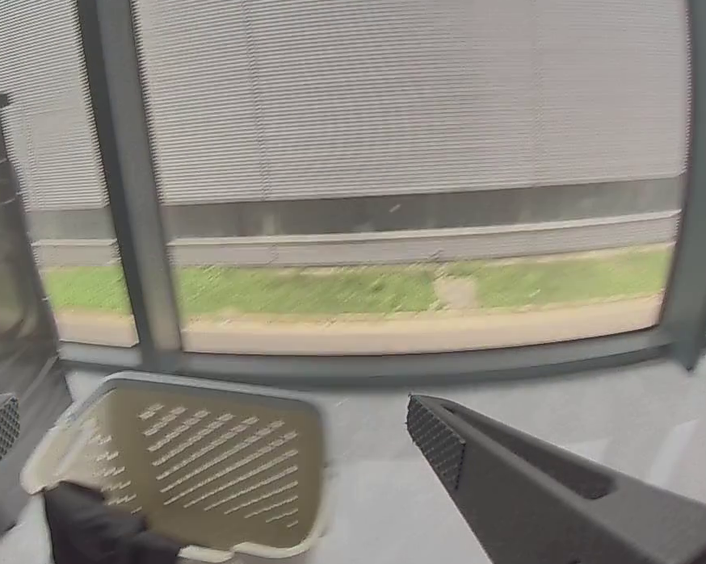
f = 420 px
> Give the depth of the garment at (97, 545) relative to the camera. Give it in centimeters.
Maybe 40.0 centimetres.
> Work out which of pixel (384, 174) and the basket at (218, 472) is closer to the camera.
The basket at (218, 472).
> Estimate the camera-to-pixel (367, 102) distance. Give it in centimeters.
It's 89.6 centimetres away.
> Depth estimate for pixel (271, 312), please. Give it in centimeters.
Maybe 113.2 centimetres.
